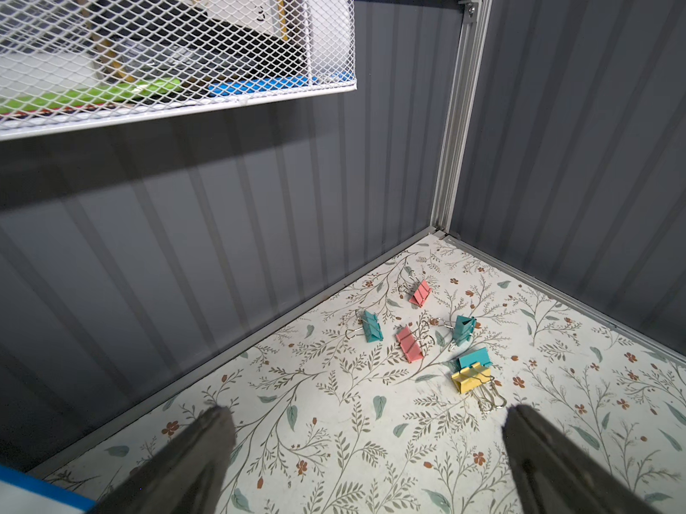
Q1. Depth to point [662, 444], please.
A1. Point [662, 444] sits 33.0 centimeters from the camera.

Q2. Of point [356, 255] and point [266, 224], which lies nearer to the camera?
A2. Looking at point [356, 255] and point [266, 224], the camera sits closer to point [266, 224].

Q3. Not the pixel distance, the real one: how far is point [266, 224] from point [662, 444]?
A3. Taking depth into account, point [266, 224] and point [662, 444] are 59.4 centimeters apart.

Q4. What's nearer the camera in this picture, point [25, 467] or point [458, 76]?
A4. In the depth comparison of point [25, 467] and point [458, 76], the closer one is point [25, 467].

Q5. Given point [273, 42] and point [424, 199], return the one farther from the camera.
A5. Between point [273, 42] and point [424, 199], the greater distance from the camera belongs to point [424, 199].

